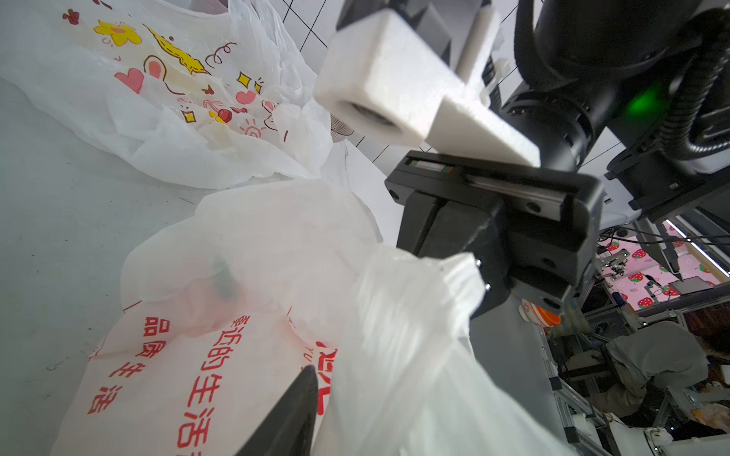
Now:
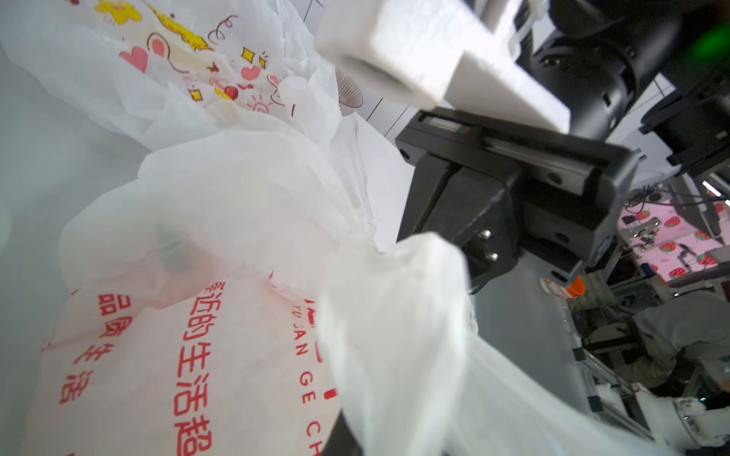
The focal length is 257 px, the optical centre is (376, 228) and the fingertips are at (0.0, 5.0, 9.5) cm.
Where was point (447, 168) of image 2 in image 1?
[434, 203]
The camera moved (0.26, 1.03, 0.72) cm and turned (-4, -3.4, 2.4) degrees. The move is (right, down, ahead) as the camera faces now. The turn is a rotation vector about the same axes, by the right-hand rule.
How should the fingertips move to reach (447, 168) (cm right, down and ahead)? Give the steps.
In image 1: (434, 203)
Lens distortion: small, but non-square pixels can throw off triangulation
Depth ≈ 12.0 cm
Right of the camera ≈ 3.3 cm
Down from the camera ≈ -2.6 cm
From the fingertips = (right, down, depth) - fingertips = (3.3, -2.6, 12.0) - (0.0, 5.0, 9.5) = (3.3, -7.6, 2.5) cm
Would closing now pinch that exact spot? no
